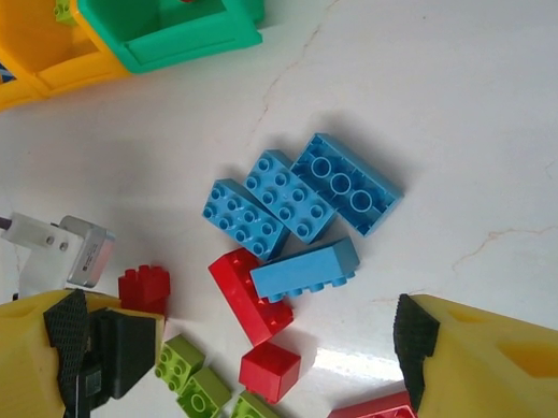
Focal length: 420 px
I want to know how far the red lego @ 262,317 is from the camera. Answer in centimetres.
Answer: 28.1 centimetres
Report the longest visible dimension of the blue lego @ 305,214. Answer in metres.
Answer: 0.064 metres
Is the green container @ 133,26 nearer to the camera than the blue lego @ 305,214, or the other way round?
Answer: the blue lego
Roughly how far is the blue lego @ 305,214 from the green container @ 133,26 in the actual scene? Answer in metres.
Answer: 0.199 metres
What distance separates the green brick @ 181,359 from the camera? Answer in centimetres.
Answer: 33.8 centimetres
